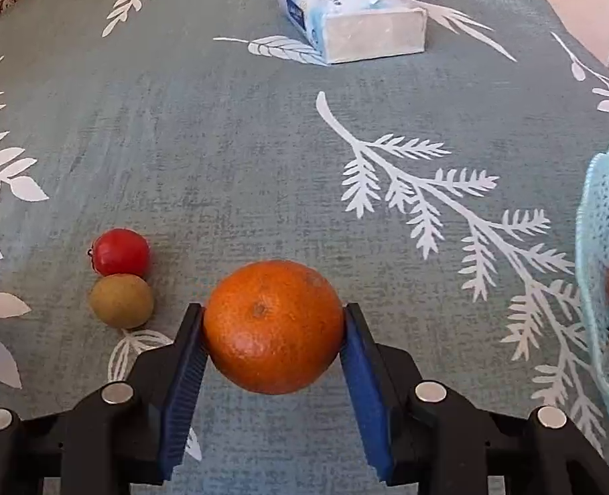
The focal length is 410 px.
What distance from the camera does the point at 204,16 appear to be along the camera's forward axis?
351mm

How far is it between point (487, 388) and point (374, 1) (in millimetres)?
267

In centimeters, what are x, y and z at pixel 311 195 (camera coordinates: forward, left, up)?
(21.9, -0.4, 2.8)

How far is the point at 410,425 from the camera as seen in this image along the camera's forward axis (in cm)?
7.4

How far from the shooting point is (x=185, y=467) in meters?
0.138

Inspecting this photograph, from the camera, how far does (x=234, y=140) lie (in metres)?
0.245

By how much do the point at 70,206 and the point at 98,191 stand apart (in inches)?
0.79

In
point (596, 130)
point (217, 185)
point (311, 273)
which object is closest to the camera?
point (311, 273)

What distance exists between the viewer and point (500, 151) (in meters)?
0.242

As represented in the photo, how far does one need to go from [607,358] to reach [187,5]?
0.459m

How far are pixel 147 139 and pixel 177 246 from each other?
0.092m

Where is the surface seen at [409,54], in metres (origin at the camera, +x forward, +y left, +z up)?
(0.307, -0.090, 0.157)

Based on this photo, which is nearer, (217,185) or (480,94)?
(217,185)

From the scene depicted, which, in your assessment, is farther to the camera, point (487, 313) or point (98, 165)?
point (98, 165)

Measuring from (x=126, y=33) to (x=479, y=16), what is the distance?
1.205 feet

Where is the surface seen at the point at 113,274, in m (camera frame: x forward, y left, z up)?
(0.165, 0.082, -0.013)

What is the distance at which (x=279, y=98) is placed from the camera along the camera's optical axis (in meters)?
0.267

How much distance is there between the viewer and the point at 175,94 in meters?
0.273

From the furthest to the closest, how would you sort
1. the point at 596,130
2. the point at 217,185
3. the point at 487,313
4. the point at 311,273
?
the point at 596,130 > the point at 217,185 > the point at 487,313 > the point at 311,273

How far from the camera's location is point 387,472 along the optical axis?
68 millimetres

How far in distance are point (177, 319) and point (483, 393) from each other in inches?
5.37

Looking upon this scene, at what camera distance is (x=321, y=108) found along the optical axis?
0.261 meters

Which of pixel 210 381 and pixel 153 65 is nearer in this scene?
pixel 210 381
